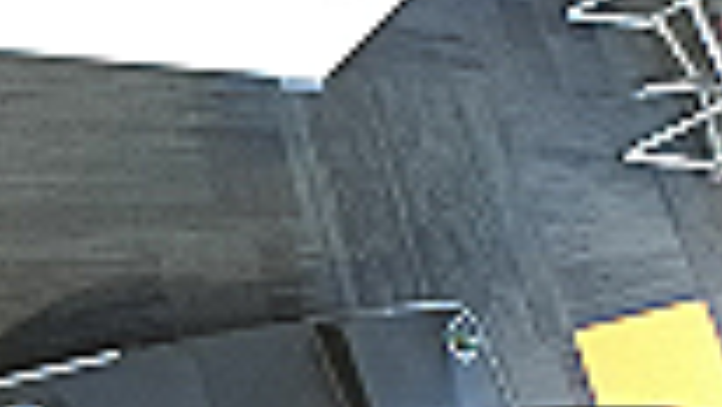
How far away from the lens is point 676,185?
1.971 m

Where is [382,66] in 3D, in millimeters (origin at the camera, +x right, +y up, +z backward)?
(43, 295, -1397)

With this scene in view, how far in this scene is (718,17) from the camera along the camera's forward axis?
97.43 inches

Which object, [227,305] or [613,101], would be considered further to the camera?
[613,101]

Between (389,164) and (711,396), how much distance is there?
1064mm

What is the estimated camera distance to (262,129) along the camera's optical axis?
114.7 cm

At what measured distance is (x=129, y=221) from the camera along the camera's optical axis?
0.927 m

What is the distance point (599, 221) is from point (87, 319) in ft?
4.228

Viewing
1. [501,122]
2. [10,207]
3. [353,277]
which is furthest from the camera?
[501,122]

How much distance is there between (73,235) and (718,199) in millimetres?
1996

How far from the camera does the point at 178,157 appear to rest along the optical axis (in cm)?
102.0

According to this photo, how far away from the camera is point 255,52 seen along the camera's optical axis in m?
1.135

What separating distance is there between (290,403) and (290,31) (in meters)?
0.662

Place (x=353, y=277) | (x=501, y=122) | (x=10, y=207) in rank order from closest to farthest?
1. (x=10, y=207)
2. (x=353, y=277)
3. (x=501, y=122)

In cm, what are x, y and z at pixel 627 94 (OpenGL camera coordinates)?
(81.5, 33.0, -201.2)

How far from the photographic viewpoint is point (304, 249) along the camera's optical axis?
1.102 m

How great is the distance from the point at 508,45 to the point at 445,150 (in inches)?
18.85

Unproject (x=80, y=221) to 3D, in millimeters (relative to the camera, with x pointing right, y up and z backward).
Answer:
(-404, -25, -880)

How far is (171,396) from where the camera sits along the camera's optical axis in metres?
0.594

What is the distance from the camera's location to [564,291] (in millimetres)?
1463

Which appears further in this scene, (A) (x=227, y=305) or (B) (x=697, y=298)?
(B) (x=697, y=298)

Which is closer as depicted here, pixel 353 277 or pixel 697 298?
pixel 353 277

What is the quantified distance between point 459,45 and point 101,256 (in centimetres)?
104.7
